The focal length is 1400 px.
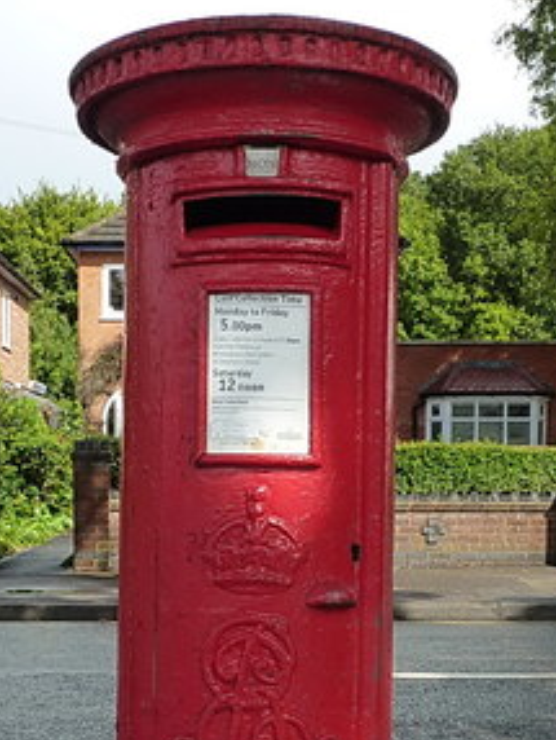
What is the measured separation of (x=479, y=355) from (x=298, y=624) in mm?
31113

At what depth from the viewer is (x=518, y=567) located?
18.1 meters

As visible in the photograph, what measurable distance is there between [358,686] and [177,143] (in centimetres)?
108

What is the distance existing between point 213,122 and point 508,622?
36.4 feet

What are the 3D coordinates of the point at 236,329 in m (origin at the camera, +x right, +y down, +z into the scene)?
(-0.08, -0.07, 2.63)

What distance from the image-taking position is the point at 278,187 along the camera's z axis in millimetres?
2632

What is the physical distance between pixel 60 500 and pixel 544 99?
11.7 meters

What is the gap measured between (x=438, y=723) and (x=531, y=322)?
42.4 meters

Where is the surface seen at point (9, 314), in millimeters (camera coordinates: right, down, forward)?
(-7112, -1458, 37140)

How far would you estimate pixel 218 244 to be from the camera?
8.68ft

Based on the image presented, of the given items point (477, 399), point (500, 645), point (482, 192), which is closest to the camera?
point (500, 645)

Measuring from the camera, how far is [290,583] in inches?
102

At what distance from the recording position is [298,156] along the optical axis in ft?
8.69

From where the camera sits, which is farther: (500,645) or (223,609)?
(500,645)

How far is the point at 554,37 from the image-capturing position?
24.6 m

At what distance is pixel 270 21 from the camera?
2.57 meters

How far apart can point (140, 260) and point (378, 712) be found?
39.1 inches

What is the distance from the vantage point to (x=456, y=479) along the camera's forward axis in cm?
1882

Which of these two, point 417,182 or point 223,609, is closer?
point 223,609

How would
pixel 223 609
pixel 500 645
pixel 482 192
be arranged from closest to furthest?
pixel 223 609
pixel 500 645
pixel 482 192

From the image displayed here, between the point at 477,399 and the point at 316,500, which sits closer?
the point at 316,500

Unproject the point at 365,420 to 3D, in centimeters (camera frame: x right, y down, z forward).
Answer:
(17, 10, 271)

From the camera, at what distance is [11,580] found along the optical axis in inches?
627
